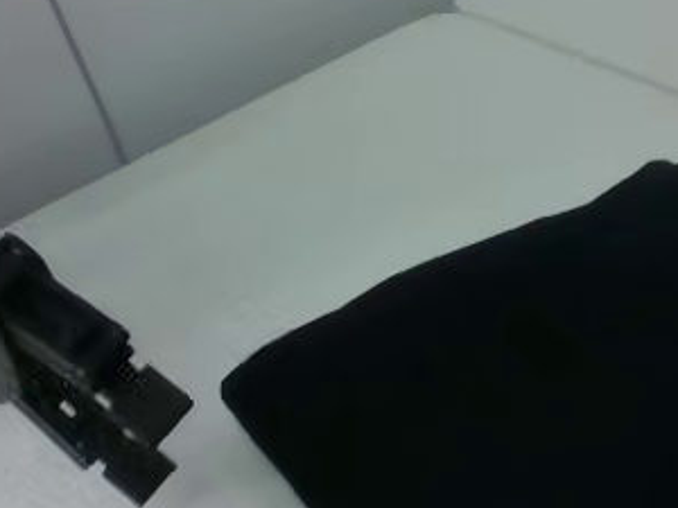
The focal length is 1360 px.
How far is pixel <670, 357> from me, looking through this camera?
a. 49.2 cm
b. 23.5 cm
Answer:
a. 49.2 cm
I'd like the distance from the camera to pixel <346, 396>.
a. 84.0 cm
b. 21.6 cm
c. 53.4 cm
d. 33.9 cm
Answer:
c. 53.4 cm
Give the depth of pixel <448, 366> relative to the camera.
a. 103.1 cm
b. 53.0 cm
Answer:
b. 53.0 cm
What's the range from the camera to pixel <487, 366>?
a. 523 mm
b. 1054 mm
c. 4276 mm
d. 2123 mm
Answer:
a. 523 mm
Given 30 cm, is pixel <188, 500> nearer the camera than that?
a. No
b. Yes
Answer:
a. No
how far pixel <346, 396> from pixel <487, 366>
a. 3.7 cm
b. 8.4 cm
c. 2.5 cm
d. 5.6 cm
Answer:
d. 5.6 cm
